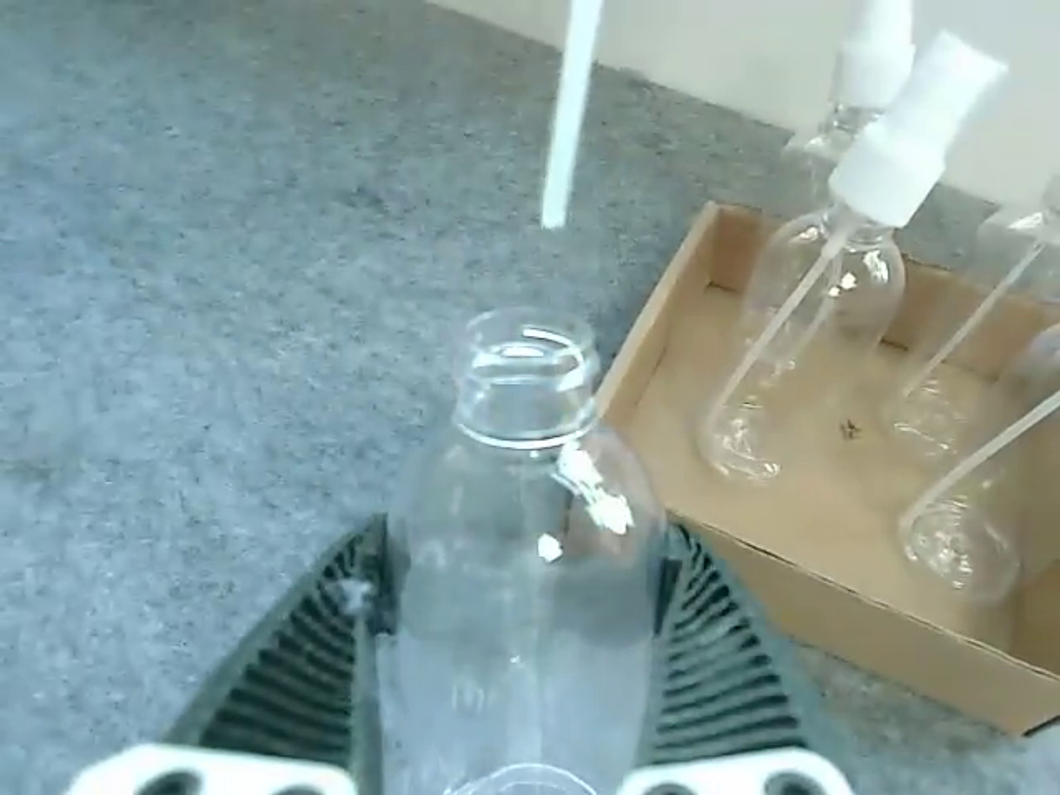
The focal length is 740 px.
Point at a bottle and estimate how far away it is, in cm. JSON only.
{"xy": [525, 549], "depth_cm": 10.9}
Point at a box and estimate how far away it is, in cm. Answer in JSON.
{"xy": [779, 572], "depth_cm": 20.5}
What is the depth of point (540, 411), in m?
0.11
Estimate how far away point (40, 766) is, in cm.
19.1
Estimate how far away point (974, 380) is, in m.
0.30
